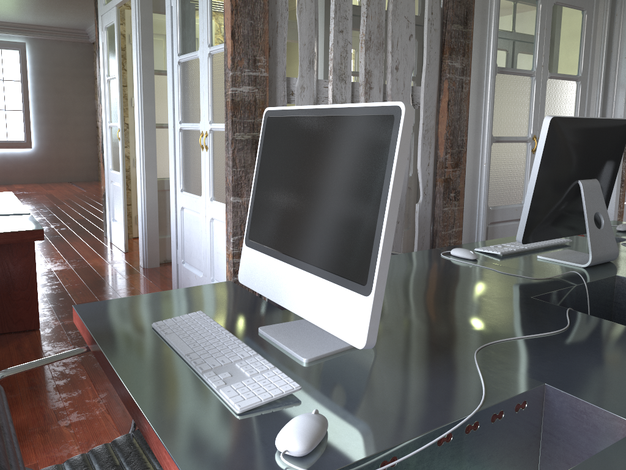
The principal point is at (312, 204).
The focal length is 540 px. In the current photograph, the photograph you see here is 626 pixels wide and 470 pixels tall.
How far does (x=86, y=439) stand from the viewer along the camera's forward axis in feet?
6.69

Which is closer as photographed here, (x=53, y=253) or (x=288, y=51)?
(x=53, y=253)

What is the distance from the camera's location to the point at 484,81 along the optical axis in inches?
121

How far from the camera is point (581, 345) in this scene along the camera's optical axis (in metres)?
1.12

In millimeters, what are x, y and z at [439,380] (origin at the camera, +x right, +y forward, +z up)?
(225, 958, -311)

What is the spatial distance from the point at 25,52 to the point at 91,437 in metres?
10.1

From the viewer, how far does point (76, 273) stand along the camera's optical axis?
14.1ft

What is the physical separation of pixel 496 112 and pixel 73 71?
979cm

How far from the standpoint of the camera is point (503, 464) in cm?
91

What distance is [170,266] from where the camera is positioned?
179 inches

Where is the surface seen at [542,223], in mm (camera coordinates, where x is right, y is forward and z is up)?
(748, 1765, -62)

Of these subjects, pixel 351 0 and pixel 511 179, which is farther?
pixel 511 179

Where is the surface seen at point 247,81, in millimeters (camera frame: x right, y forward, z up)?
(-274, 2279, 520)

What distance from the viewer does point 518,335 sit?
117cm

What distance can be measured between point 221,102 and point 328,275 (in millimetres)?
2207

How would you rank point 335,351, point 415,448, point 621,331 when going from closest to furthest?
1. point 415,448
2. point 335,351
3. point 621,331

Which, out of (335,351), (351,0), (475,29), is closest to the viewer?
(335,351)

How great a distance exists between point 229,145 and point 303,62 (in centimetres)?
53

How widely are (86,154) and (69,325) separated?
28.8 feet

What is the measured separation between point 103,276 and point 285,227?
138 inches

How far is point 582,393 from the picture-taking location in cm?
92

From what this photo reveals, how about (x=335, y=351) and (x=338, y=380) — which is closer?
(x=338, y=380)

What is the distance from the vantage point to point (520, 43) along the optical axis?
331 cm
